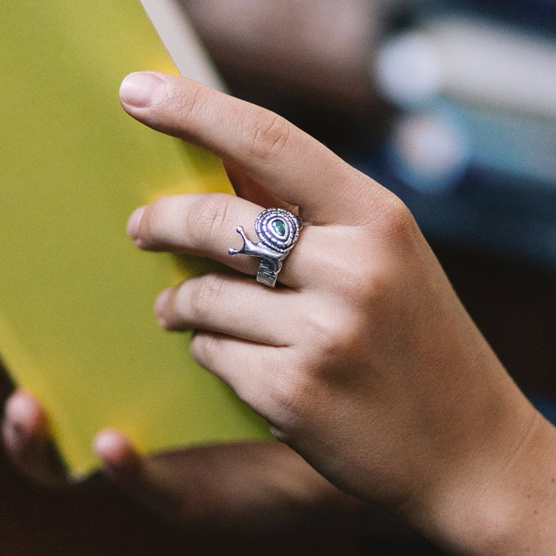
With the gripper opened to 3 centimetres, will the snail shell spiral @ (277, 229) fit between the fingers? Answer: yes
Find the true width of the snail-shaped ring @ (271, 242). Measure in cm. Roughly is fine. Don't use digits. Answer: two centimetres
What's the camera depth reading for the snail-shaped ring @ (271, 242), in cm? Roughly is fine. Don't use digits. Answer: twenty-two centimetres
